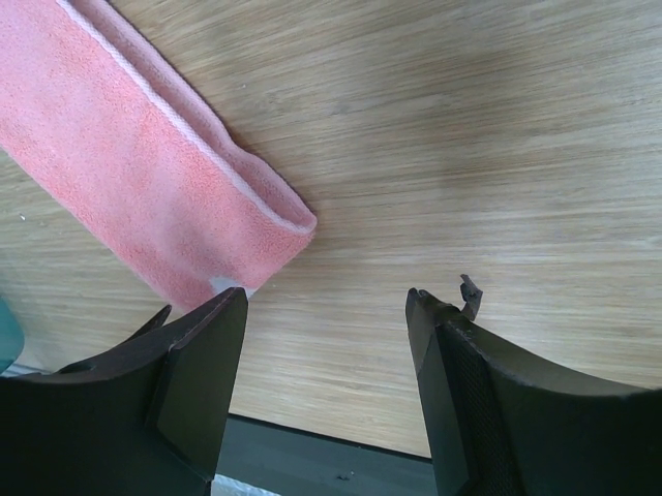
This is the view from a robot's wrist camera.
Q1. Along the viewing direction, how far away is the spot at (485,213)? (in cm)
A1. 17.8 cm.

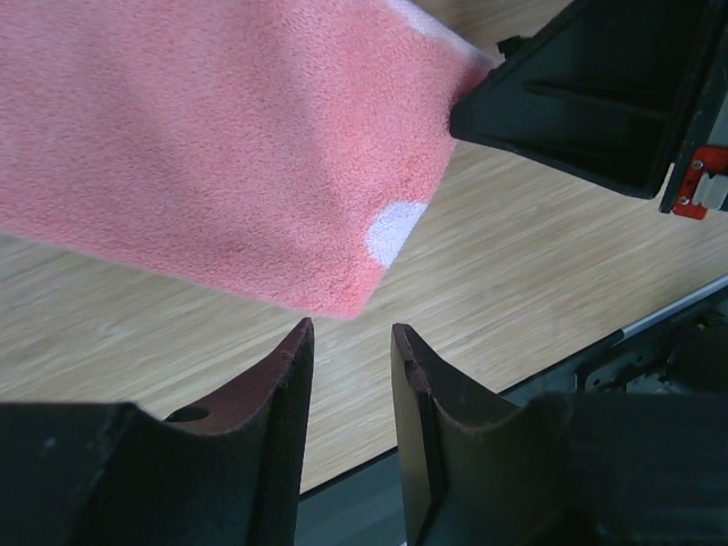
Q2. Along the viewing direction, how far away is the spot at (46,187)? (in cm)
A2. 14.1 cm.

